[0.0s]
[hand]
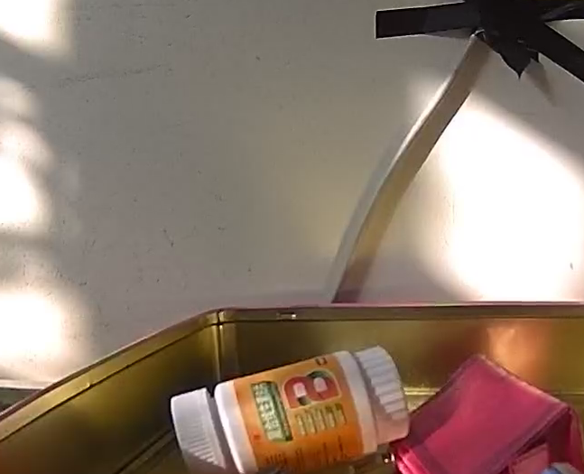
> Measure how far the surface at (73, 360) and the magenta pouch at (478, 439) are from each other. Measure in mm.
333 millimetres.
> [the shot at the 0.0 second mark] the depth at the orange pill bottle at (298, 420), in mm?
287 millimetres.
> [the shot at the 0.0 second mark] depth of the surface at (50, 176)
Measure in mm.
476 millimetres.
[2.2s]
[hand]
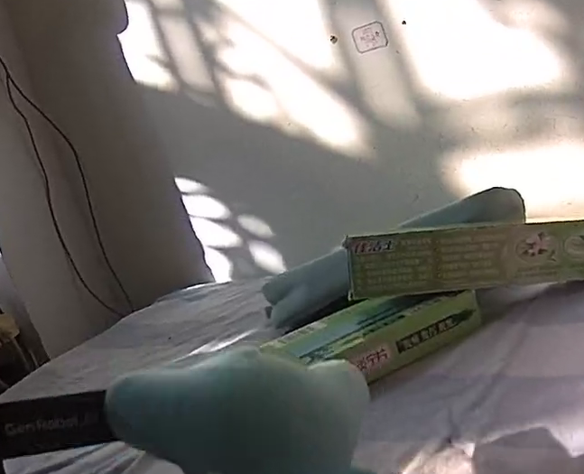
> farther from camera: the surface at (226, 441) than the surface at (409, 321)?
No.
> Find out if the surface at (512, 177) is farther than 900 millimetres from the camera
No.
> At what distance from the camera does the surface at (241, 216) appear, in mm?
792 millimetres.
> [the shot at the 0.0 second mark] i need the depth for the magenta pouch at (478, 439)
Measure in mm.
270 millimetres.
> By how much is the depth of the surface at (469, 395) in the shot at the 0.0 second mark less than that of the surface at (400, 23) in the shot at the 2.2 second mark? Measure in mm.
266 millimetres.
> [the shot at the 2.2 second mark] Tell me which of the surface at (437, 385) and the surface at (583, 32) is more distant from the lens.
The surface at (583, 32).
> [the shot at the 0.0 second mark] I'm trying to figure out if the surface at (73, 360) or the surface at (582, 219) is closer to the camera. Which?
The surface at (582, 219).
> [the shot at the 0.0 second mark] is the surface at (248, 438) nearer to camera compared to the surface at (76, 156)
Yes.
